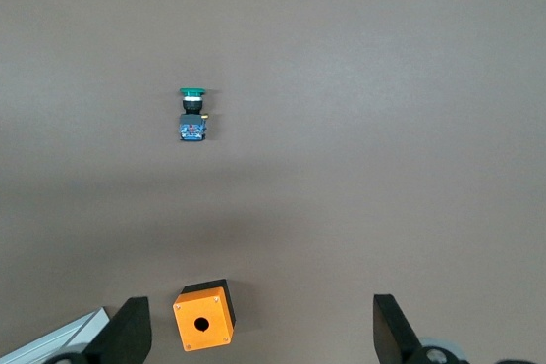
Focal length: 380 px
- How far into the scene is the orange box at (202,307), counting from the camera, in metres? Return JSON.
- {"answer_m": 0.565}
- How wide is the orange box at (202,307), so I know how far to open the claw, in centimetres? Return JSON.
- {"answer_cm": 8.7}
